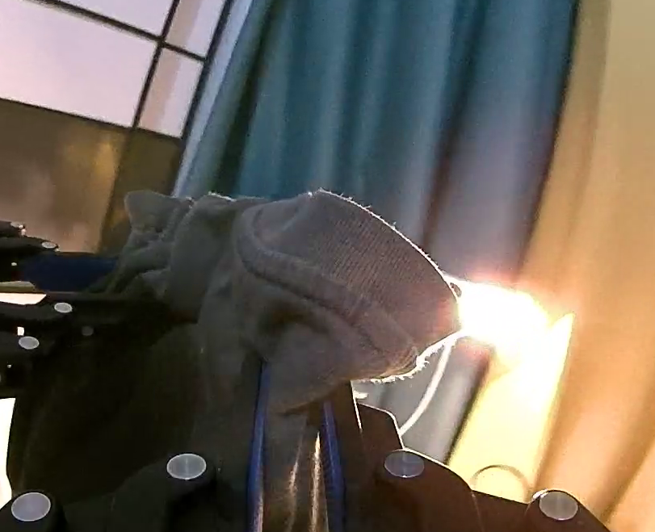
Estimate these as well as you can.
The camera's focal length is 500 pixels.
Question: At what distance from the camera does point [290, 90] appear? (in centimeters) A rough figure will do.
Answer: 74 cm

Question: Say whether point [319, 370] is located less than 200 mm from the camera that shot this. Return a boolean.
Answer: True

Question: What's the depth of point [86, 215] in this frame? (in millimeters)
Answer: 628 mm

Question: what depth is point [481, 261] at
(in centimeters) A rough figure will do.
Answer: 56 cm

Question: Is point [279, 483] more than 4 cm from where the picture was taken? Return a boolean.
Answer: True

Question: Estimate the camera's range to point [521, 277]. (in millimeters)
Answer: 553 mm

